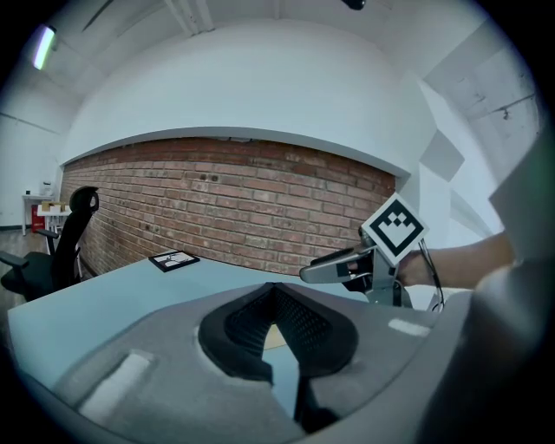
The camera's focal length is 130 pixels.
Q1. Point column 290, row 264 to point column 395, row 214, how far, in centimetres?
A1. Around 59.1 centimetres

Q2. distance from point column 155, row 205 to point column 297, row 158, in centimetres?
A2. Around 89.4 centimetres

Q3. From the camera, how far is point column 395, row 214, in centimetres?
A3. Around 12.3 centimetres

